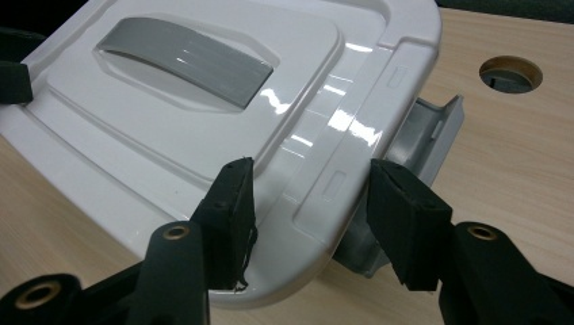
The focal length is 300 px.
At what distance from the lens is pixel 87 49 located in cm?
19.5

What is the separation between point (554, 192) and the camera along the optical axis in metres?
0.21

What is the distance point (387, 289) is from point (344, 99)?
153 millimetres

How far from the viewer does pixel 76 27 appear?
20.5cm

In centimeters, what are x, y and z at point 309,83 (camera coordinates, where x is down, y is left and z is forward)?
(-3.3, -1.0, 12.3)

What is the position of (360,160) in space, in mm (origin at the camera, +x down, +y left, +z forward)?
(-1, -24, 95)

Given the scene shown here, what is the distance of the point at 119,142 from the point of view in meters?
0.14

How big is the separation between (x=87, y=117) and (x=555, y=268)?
301 mm

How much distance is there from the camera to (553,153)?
9.00 inches

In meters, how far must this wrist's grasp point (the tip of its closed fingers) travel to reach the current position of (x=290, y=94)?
0.04

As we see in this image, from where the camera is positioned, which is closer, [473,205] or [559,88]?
[473,205]

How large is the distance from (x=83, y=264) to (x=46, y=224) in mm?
72

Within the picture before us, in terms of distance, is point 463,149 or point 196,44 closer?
point 196,44

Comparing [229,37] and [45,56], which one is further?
[45,56]

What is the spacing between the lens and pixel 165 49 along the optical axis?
15.9cm

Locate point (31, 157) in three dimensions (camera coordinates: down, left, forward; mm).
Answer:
(-2, 127, 146)

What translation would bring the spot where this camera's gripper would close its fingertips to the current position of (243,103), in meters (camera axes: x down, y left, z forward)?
(-0.032, 0.027, 0.014)

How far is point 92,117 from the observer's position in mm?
160

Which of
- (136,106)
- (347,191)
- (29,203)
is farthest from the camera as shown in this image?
(29,203)

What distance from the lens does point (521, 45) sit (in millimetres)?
289

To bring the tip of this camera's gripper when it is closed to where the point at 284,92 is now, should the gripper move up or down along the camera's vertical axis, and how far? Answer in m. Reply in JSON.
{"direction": "up", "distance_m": 0.036}

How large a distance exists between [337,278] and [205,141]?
0.15 meters

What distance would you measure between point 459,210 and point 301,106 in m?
0.17

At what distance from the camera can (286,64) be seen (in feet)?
0.45

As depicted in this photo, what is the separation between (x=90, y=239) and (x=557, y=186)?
39.0cm

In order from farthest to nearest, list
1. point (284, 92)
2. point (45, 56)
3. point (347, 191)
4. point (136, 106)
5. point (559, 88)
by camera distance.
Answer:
point (559, 88) > point (45, 56) > point (136, 106) > point (284, 92) > point (347, 191)

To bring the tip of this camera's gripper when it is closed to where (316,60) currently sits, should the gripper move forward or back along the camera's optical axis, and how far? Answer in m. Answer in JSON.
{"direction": "forward", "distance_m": 0.020}
